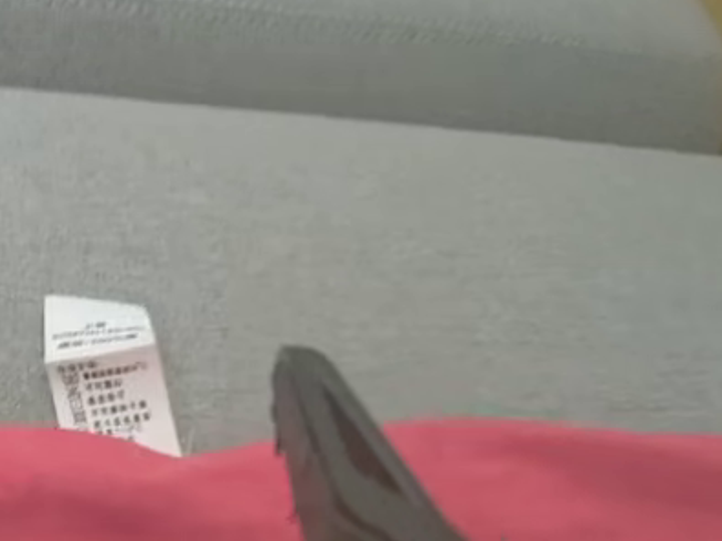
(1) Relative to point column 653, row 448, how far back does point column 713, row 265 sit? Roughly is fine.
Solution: 4 inches
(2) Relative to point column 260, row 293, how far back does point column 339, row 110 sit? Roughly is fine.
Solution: 10 inches
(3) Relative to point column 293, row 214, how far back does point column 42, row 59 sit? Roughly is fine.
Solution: 5 inches
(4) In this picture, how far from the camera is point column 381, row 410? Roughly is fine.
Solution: 9 inches
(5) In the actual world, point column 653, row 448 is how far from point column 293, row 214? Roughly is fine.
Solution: 5 inches
